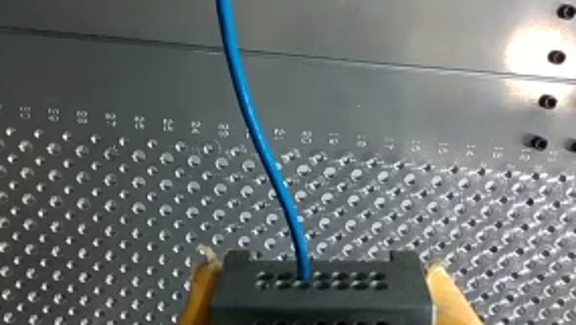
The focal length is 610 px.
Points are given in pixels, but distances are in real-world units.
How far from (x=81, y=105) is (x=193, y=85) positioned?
8.0 centimetres

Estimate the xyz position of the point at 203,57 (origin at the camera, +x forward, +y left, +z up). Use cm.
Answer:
(42.9, 5.8, 7.2)

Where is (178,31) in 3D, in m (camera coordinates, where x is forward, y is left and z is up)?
(0.425, 0.074, 0.089)

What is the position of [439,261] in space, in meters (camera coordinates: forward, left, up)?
(0.460, -0.117, -0.076)

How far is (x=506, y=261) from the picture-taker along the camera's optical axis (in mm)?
461

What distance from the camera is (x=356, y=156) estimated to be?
1.453ft

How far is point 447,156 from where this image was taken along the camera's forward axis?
1.446 ft

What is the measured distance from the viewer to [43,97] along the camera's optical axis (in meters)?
0.440

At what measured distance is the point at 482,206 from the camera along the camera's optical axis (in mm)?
449

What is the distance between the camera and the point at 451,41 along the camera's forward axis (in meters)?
0.421

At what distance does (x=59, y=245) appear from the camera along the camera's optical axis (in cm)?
46.6

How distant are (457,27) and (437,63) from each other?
0.027 meters

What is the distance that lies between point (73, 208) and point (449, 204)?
0.919 feet

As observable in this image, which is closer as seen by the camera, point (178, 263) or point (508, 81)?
point (508, 81)

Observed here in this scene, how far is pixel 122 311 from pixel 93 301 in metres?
0.023

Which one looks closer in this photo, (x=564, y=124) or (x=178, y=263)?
(x=564, y=124)

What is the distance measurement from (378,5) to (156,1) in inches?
5.87

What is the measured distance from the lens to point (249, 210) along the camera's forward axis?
0.456 m

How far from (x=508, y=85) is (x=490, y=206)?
0.295 ft

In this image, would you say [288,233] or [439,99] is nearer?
[439,99]

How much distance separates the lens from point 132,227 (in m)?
0.461
